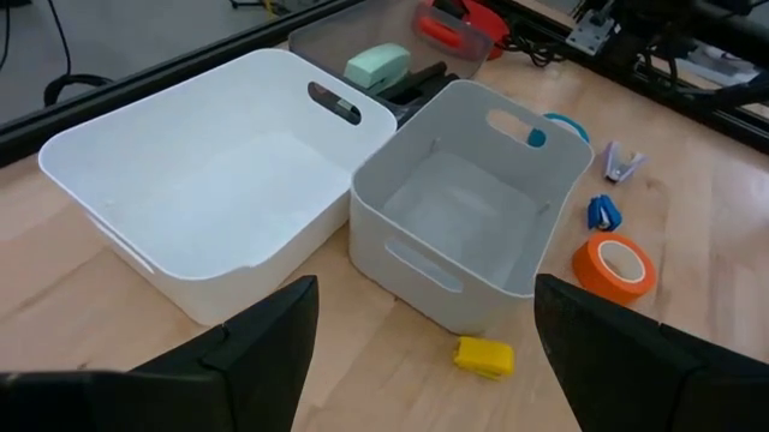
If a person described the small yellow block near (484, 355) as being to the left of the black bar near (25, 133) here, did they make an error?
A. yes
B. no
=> A
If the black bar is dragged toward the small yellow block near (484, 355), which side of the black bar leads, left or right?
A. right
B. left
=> A
